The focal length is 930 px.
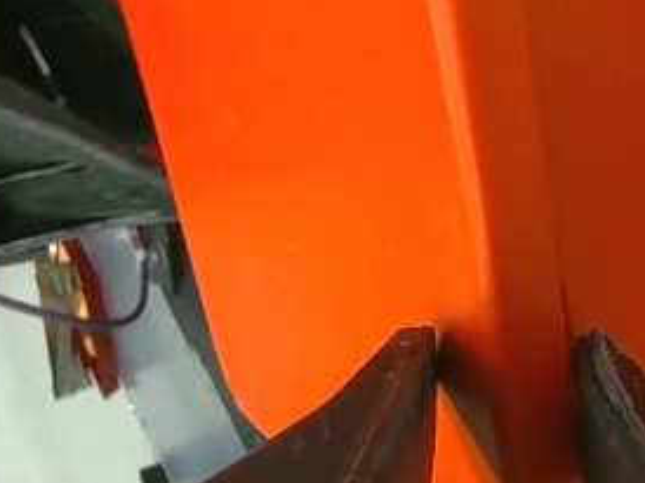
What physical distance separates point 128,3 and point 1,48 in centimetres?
8.7

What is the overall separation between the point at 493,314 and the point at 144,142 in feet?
0.814

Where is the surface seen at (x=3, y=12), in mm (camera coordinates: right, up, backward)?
(-107, 78, -344)

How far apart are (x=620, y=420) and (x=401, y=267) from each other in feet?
0.196

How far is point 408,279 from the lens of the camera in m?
0.151

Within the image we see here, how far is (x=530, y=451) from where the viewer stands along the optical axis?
0.133m

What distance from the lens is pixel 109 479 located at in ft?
8.899

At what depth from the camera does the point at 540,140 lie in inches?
5.01

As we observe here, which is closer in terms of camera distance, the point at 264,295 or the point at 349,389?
the point at 349,389

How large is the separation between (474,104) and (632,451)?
53mm

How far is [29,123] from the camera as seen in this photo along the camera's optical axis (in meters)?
0.299

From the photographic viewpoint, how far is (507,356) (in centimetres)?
13.0

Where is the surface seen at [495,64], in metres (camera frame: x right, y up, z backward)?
(0.023, 0.024, -0.123)

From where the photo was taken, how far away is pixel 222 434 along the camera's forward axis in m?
0.712

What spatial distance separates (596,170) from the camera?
5.52 inches

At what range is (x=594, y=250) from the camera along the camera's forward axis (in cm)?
14.2

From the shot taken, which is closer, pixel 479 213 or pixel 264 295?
pixel 479 213

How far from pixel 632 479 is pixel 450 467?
72 millimetres

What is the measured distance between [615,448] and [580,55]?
6.9 centimetres

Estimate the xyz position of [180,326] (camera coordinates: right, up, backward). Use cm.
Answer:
(-10.4, -6.4, -73.6)
